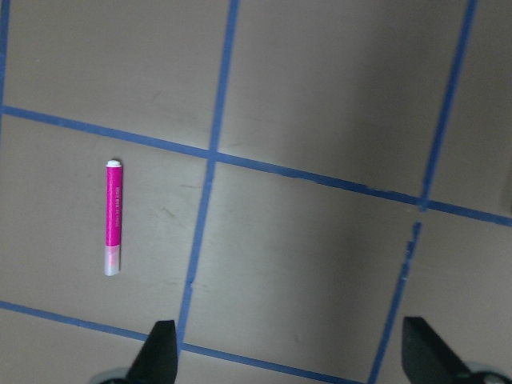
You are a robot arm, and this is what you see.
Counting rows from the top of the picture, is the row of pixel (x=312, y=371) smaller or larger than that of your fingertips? The row number is larger for pixel (x=312, y=371).
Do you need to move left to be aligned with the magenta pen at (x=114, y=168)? yes
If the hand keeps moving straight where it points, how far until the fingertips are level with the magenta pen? Around 10.2 inches forward.
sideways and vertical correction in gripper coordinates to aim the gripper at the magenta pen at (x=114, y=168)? It's 6.9 inches left and 2.2 inches up in the gripper's frame.
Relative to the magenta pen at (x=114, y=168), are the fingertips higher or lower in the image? The fingertips are lower in the image.
